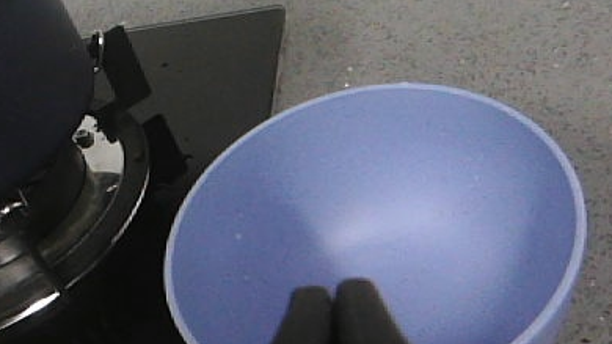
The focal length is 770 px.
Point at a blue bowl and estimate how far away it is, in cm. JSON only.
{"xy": [424, 190], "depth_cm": 35.4}
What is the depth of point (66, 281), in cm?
36.8
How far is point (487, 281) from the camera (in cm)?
32.5
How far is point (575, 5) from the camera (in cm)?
47.2
